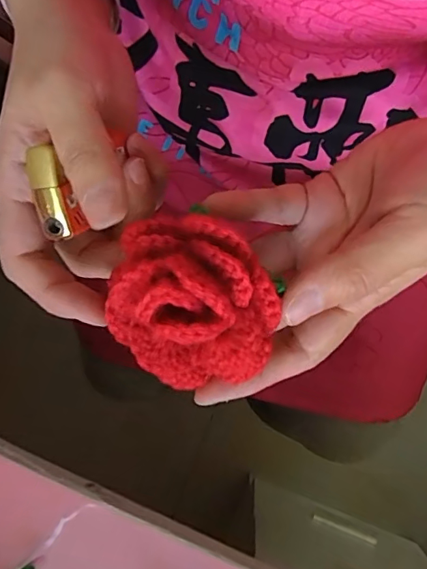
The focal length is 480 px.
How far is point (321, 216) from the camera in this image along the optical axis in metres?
0.21

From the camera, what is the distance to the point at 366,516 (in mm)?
938

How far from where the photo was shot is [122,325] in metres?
0.19

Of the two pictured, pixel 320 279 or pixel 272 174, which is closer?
pixel 320 279

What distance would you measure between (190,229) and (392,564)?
0.75 metres

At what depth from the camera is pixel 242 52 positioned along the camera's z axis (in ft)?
1.01

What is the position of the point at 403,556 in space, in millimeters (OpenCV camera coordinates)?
(281, 393, 736)

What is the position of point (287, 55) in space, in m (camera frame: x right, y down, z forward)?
(0.049, -0.154, 0.304)

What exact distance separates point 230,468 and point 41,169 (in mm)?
876

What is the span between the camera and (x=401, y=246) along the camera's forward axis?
16.9 centimetres

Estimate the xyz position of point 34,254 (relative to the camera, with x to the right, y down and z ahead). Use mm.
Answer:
(-71, -13, 202)

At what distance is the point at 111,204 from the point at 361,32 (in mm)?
151

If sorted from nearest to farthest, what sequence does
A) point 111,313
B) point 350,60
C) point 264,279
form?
1. point 264,279
2. point 111,313
3. point 350,60

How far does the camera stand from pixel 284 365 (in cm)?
19.5

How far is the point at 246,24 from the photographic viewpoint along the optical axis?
11.38 inches

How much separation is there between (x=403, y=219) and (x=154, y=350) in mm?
104

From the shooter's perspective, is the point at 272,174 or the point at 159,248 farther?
the point at 272,174

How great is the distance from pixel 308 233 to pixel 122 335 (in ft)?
0.30

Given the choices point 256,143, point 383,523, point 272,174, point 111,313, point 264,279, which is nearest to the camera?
point 264,279

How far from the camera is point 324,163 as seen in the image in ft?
1.22

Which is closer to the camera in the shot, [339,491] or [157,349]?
[157,349]

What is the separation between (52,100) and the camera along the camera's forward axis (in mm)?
181

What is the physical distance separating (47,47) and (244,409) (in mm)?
883
